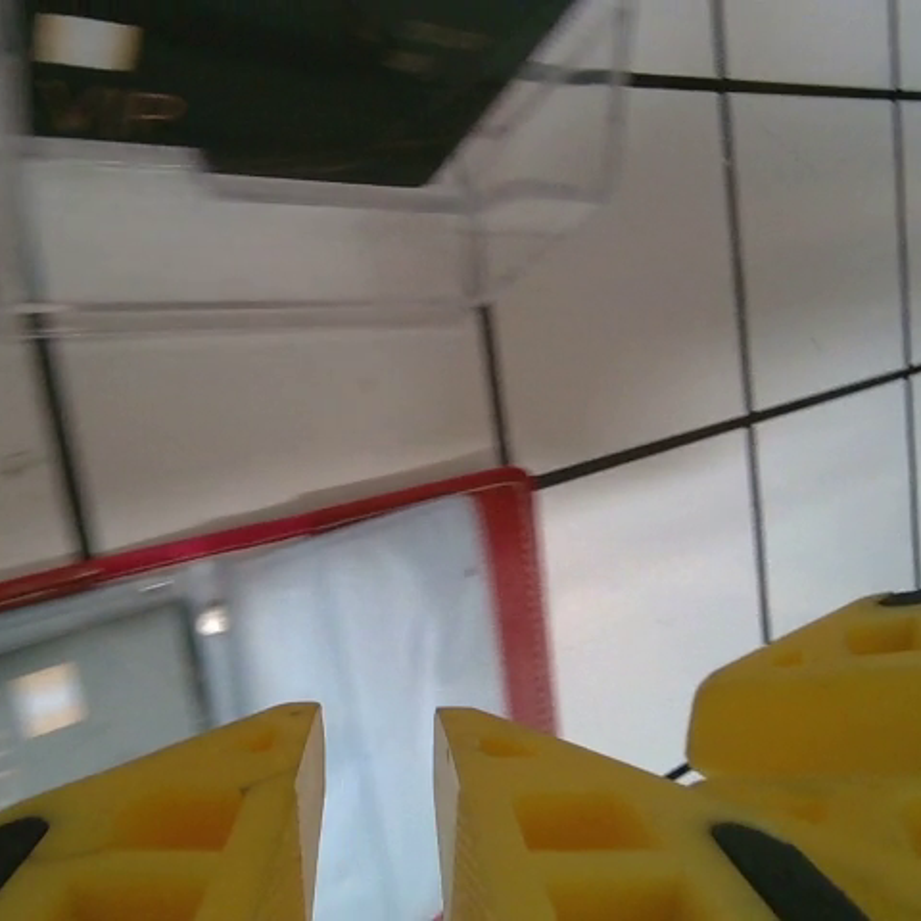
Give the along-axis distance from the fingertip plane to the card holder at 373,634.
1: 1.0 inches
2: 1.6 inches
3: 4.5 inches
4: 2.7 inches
4
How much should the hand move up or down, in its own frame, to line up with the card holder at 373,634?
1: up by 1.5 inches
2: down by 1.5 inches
2
